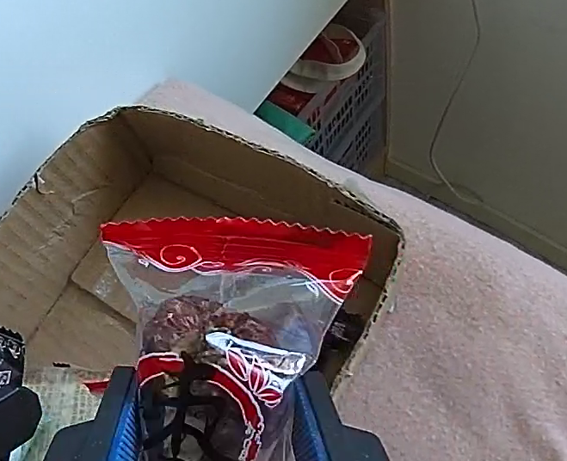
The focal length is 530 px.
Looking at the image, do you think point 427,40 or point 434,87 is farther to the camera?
point 434,87

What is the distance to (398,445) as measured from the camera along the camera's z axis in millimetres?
216

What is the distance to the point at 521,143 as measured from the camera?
0.694m

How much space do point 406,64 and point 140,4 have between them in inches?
20.79

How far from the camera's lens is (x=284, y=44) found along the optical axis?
1.552ft

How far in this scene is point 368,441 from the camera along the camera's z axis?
90 millimetres

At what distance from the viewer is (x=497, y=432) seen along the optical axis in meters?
0.211

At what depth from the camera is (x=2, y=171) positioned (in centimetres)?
27.1

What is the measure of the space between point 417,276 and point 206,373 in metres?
0.175

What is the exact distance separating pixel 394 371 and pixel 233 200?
0.117 meters

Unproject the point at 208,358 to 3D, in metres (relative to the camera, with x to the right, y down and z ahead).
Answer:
(-0.014, 0.024, 0.096)

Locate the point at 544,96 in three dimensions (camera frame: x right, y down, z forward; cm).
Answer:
(33.7, -17.0, 60.6)

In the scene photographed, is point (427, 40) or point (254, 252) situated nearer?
point (254, 252)

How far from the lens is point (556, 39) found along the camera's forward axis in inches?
20.88

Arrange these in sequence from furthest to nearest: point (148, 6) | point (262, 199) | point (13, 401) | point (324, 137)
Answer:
point (324, 137), point (148, 6), point (262, 199), point (13, 401)

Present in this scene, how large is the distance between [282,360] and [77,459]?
0.043m

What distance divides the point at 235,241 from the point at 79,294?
0.641 ft

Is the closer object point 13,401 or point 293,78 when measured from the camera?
point 13,401

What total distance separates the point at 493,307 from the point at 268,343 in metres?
0.171

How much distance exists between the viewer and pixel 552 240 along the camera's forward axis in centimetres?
79.9

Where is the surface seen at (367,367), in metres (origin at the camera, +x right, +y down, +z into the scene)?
(0.040, 0.062, 0.236)

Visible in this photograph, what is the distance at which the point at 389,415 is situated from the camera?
0.224 metres

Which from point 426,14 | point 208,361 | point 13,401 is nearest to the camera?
point 208,361
